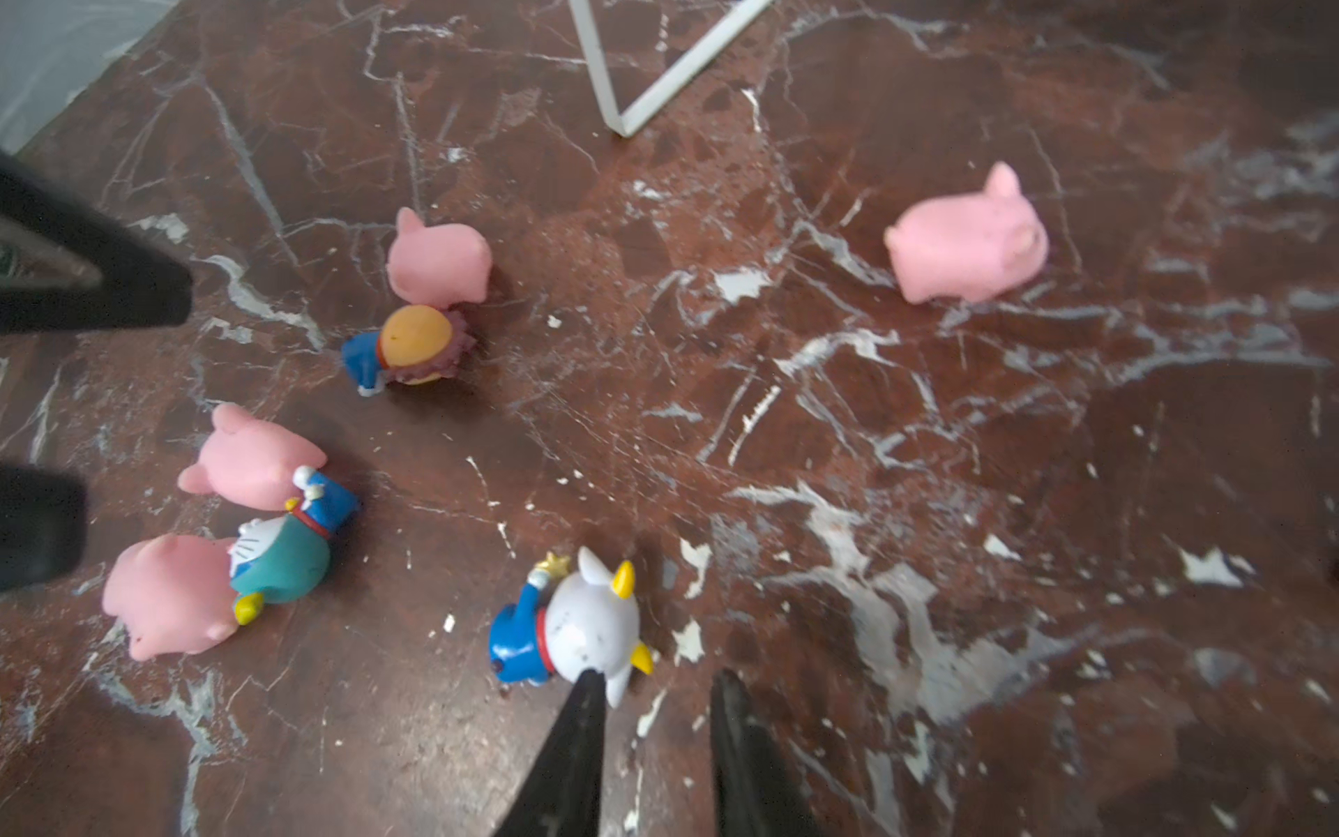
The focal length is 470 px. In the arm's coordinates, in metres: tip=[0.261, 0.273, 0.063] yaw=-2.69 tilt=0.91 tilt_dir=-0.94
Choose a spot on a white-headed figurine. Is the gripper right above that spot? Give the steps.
White-headed figurine: pixel (590, 630)
Spot straight below the gripper: (686, 675)
Error right in the picture ≈ -0.022 m
Error up in the picture ≈ 0.011 m
Picture right, in the arm's axes = (cos(yaw), sin(yaw)) = (cos(-2.69), sin(-2.69)) = (-0.900, -0.436)
Picture up, in the arm's axes = (-sin(yaw), cos(yaw)) = (0.436, -0.900)
Move = error right × picture right + error up × picture up = -0.022 × (-0.900, -0.436) + 0.011 × (0.436, -0.900) = (0.025, 0.000) m
Target = tip + move = (0.261, 0.273) + (0.025, 0.000) = (0.286, 0.273) m
Distance to move = √(0.025² + 0.000²) = 0.025 m
Lined up (within 0.02 m)? 0.025 ≥ 0.02, so no
